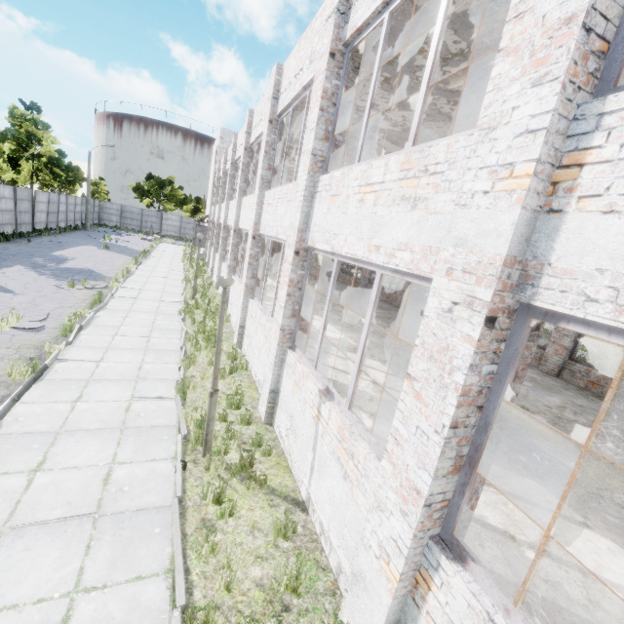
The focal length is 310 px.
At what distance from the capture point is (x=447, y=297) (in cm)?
260

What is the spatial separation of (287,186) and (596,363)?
23759mm

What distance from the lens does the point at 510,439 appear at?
6172 millimetres

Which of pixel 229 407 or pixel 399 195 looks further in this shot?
pixel 229 407

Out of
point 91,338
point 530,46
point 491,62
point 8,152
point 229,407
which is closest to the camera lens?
point 530,46

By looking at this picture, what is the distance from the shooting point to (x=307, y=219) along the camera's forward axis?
20.3 feet

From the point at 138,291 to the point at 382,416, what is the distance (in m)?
14.6

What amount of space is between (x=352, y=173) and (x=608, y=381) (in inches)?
430

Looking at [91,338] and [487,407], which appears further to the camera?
[91,338]

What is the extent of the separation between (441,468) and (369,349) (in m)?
7.45

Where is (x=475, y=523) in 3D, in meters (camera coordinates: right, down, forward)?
(2.07, 2.67, 3.95)

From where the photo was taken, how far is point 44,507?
430 cm

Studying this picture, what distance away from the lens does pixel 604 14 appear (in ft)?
6.20

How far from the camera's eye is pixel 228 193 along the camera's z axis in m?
17.9

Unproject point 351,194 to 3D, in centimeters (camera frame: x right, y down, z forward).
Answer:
(59, -176, 468)

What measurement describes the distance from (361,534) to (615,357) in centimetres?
3034

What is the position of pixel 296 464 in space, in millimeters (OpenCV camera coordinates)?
(-275, 2778, 5680)

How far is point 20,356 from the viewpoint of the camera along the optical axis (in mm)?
7914

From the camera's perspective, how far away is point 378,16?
183 inches

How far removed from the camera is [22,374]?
274 inches

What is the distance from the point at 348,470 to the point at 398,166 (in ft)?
12.7

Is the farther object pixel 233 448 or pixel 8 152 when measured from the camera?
pixel 8 152

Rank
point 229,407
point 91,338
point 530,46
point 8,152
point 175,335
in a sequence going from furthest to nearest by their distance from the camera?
1. point 8,152
2. point 175,335
3. point 91,338
4. point 229,407
5. point 530,46
